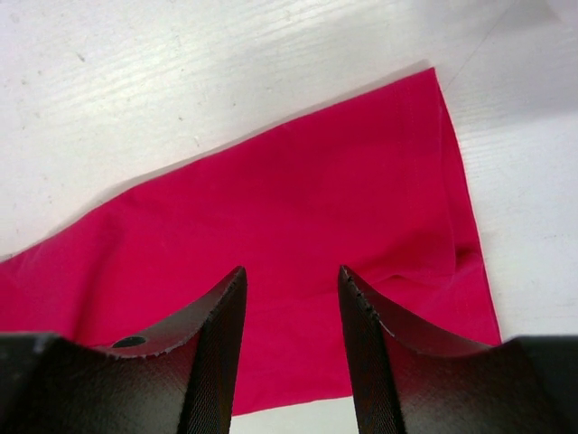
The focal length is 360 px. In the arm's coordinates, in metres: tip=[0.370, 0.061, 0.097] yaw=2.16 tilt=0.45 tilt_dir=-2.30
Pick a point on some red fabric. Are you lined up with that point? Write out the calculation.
Red fabric: at (356, 184)
Spot straight below the gripper: (310, 193)
Error right in the image ≈ 0.029 m
Error up in the image ≈ 0.006 m
Image right, in the arm's axes = (cos(yaw), sin(yaw)) = (cos(2.16), sin(2.16)) = (-0.556, 0.831)
Image up, in the arm's axes = (-sin(yaw), cos(yaw)) = (-0.831, -0.556)
Move = error right × image right + error up × image up = 0.029 × (-0.556, 0.831) + 0.006 × (-0.831, -0.556) = (-0.021, 0.021) m
New position = tip + move = (0.370, 0.061) + (-0.021, 0.021) = (0.349, 0.082) m
Distance to move = √((-0.021)² + 0.021²) = 0.030 m
Lined up (within 0.02 m)? 0.030 ≥ 0.02, so no
